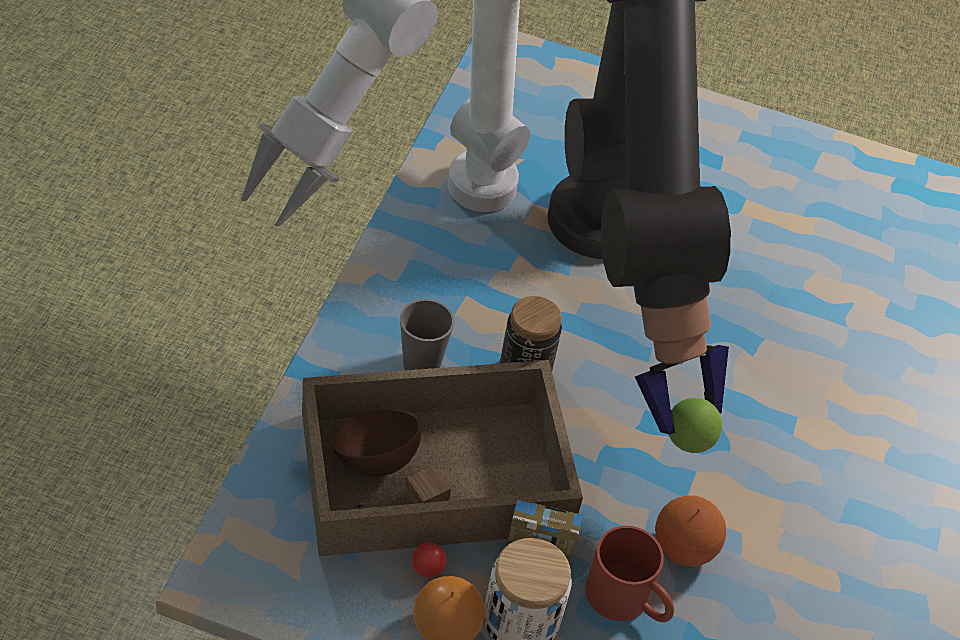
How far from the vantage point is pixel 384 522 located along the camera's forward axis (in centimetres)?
171.9

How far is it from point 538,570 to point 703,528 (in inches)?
8.58

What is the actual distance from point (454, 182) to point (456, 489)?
0.483 metres

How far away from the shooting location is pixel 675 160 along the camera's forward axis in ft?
5.539

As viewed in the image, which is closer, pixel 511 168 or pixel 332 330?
pixel 332 330

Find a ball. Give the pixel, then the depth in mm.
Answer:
(429, 560), 1721 mm

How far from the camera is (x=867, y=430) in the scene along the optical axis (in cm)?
194.9

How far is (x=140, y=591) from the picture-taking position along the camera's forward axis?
2.583 m

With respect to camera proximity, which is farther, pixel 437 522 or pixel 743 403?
pixel 743 403

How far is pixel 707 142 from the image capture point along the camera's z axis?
7.415 ft

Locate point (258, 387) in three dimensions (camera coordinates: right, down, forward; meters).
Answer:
(-0.416, 0.127, 2.877)

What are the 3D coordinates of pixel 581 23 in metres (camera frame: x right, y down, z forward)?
(0.242, -0.706, 3.651)

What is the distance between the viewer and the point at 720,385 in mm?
1768

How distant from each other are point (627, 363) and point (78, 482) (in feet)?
3.868

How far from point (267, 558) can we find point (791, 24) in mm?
2435

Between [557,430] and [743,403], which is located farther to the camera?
[743,403]

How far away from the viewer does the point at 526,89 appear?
2.293 meters

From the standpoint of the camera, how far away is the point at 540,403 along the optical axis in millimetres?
1879
